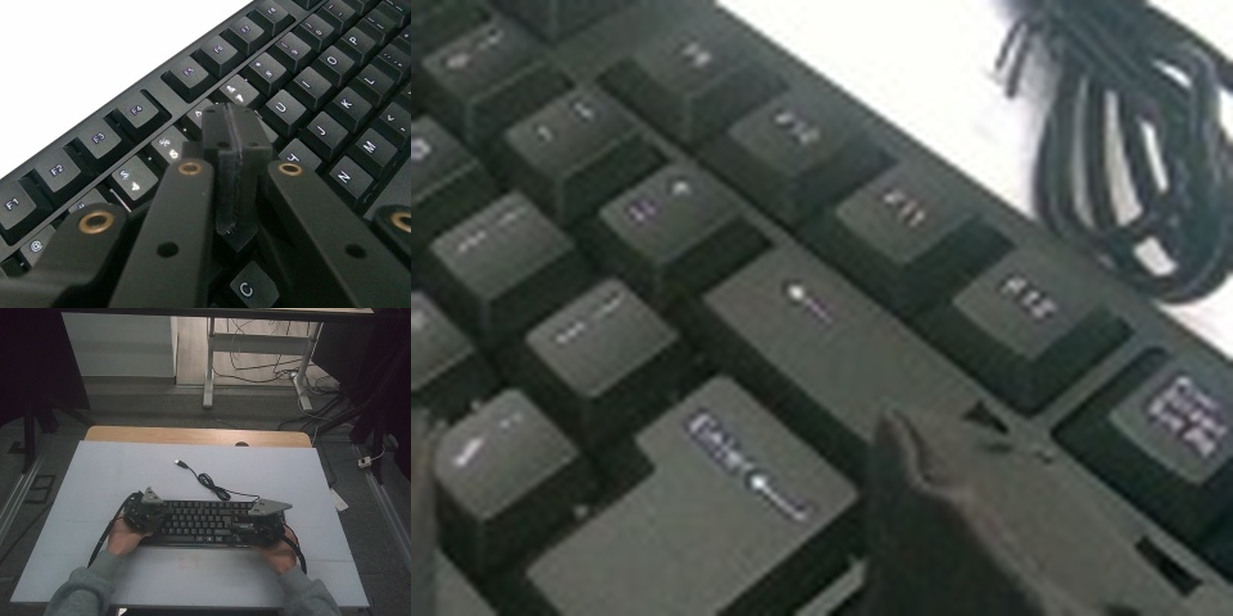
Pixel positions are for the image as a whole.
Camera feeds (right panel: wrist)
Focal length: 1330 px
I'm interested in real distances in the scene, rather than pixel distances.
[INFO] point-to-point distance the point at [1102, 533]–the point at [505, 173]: 4.3in
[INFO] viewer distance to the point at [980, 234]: 6.7in
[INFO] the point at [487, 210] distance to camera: 6.4in
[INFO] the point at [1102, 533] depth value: 3.3in
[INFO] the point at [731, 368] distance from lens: 6.1in
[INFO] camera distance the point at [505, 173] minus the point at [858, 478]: 1.0in
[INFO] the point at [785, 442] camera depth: 5.7in
